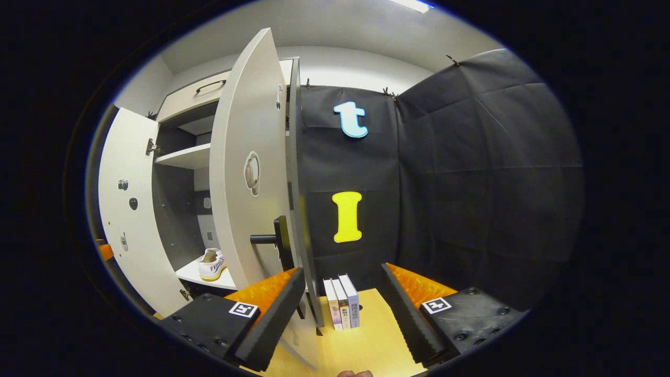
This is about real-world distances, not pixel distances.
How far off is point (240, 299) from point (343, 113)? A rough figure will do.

Roughly 111 cm.

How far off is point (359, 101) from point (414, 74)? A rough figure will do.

Roughly 90 cm.

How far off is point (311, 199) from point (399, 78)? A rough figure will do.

Roughly 144 cm.

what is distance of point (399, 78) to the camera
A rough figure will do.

Roughly 112 cm.

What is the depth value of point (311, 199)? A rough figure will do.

Roughly 94 cm.

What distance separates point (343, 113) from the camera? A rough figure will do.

Roughly 97 cm.

